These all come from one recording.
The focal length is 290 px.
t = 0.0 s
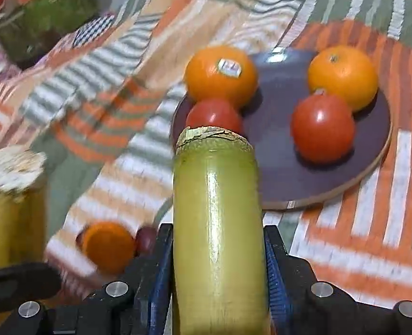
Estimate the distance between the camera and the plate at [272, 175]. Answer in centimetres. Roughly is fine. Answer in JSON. {"estimate_cm": 22}
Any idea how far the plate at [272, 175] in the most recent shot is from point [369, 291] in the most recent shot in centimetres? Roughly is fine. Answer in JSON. {"estimate_cm": 11}
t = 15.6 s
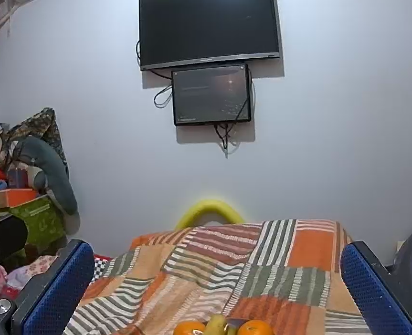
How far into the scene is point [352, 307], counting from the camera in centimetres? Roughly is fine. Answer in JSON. {"estimate_cm": 54}
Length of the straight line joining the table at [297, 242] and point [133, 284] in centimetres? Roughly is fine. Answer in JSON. {"estimate_cm": 46}
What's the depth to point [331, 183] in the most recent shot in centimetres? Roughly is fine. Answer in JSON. {"estimate_cm": 145}
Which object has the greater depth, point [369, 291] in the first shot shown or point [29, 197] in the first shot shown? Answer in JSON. {"estimate": "point [369, 291] in the first shot shown"}
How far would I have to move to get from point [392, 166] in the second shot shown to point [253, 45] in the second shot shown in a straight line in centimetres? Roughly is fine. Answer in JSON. {"estimate_cm": 97}
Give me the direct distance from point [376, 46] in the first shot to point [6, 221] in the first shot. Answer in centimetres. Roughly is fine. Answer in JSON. {"estimate_cm": 39}
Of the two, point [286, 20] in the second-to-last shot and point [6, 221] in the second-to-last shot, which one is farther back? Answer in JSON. {"estimate": "point [286, 20] in the second-to-last shot"}
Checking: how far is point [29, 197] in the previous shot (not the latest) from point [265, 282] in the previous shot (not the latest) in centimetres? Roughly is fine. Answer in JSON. {"estimate_cm": 9}
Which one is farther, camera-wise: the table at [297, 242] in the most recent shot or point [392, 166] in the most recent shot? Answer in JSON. {"estimate": "point [392, 166] in the most recent shot"}
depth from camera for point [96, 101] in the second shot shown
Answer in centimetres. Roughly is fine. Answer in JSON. {"estimate_cm": 164}
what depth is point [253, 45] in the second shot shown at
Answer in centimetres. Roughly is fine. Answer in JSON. {"estimate_cm": 135}
